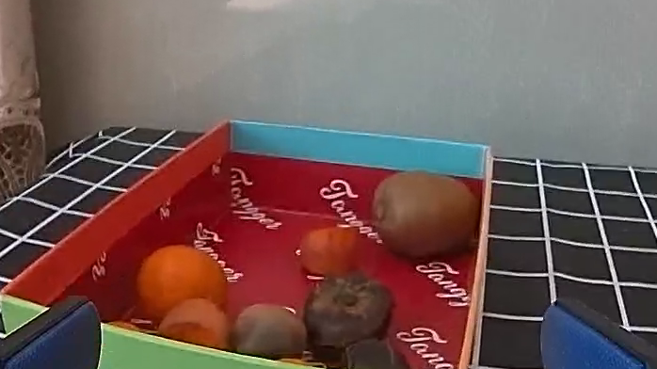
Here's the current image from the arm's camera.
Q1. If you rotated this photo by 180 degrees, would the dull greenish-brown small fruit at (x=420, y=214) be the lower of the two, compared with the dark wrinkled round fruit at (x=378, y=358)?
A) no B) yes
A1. B)

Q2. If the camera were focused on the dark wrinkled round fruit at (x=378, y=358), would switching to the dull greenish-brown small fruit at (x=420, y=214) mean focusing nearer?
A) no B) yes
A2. A)

